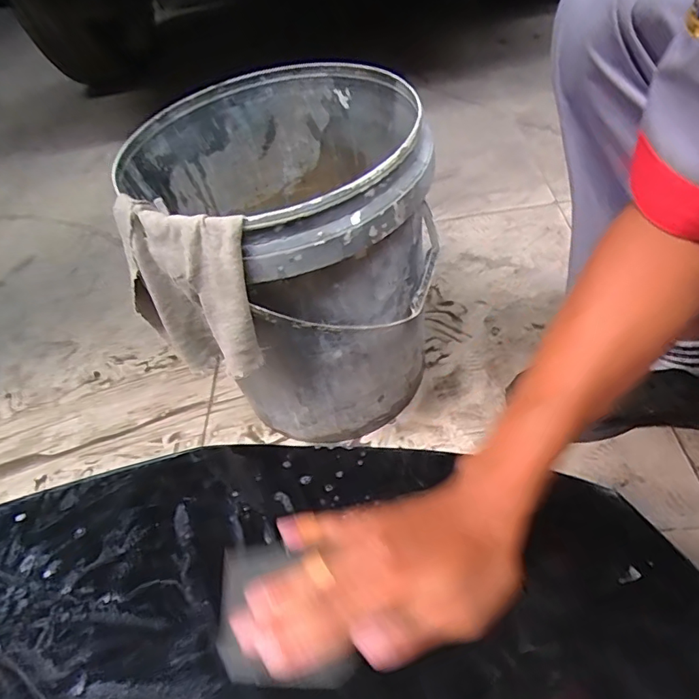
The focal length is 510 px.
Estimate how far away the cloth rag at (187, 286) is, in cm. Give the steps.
Opposite edges: (117, 195), (257, 368)
Actual size ~ 20.5 cm
Apparent size = sqrt((257 - 117)**2 + (368 - 195)**2) = 223 px
Depth = focal length * actual size / apparent size = 510 * 20.5 / 223 = 46.9 cm
